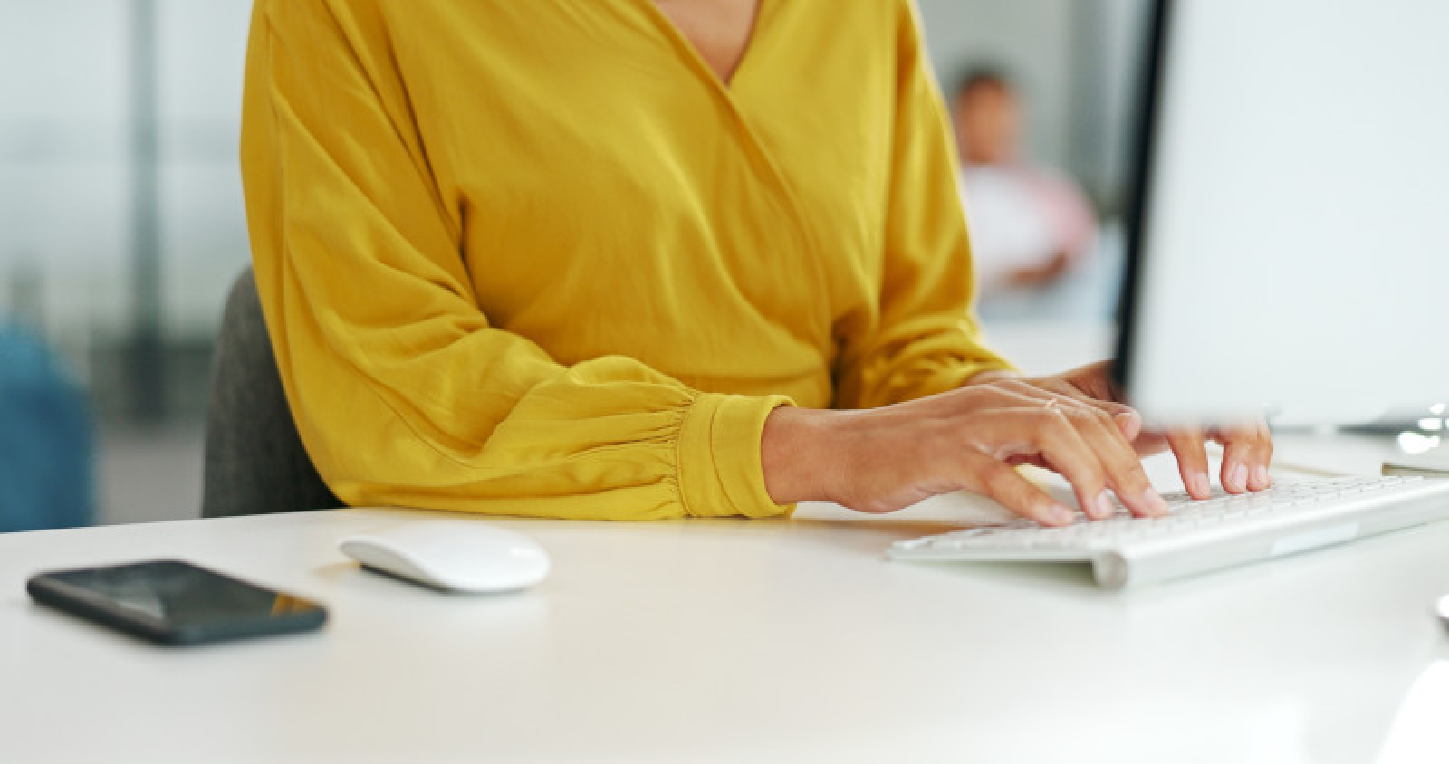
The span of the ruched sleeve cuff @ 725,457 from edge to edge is 45 millimeters.
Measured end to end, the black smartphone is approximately 132 millimeters.
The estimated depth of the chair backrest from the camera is 1488 millimeters.
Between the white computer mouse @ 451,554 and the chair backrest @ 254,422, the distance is 489 millimeters.
